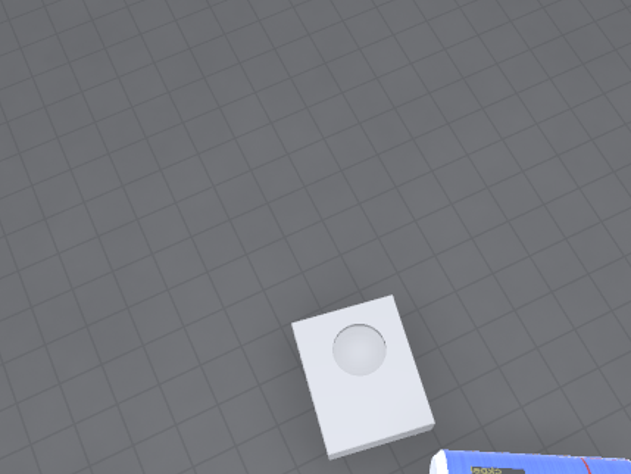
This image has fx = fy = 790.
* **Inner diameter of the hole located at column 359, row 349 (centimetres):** 3 centimeters
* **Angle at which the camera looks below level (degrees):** 67 deg
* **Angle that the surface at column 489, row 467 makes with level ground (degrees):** 46 deg
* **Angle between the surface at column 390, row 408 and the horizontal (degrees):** 0 deg
